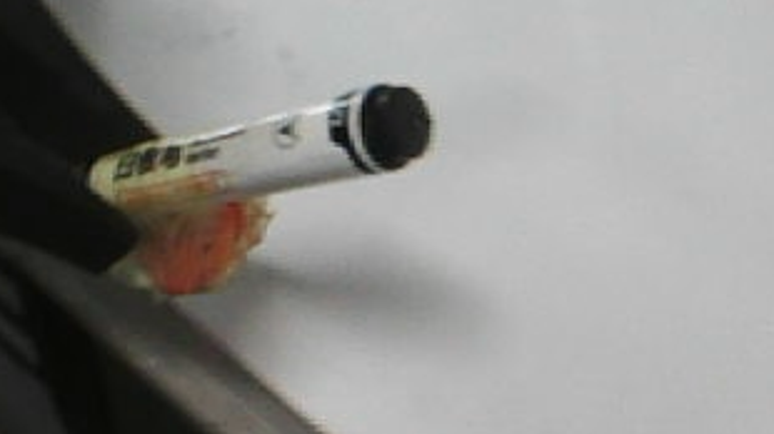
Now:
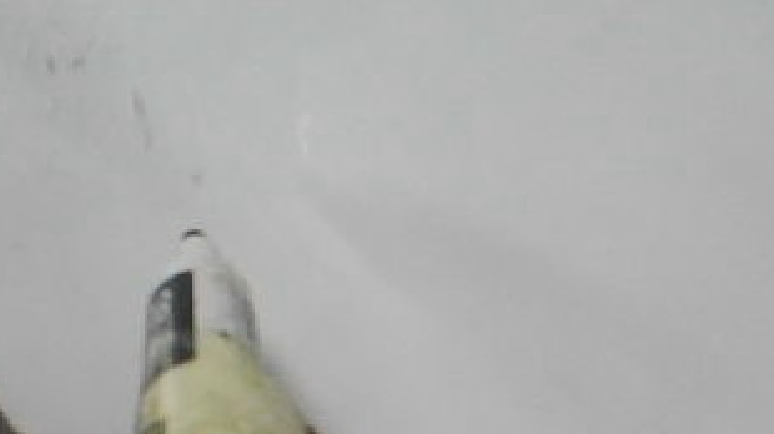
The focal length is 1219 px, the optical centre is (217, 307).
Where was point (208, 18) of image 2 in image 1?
out of view
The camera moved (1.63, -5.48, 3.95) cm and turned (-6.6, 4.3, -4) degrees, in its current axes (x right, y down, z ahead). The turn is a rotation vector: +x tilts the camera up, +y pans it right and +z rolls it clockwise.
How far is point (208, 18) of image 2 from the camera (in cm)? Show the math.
In image 1: out of view, so can't triangulate
Depth by eye: about 24.8 cm
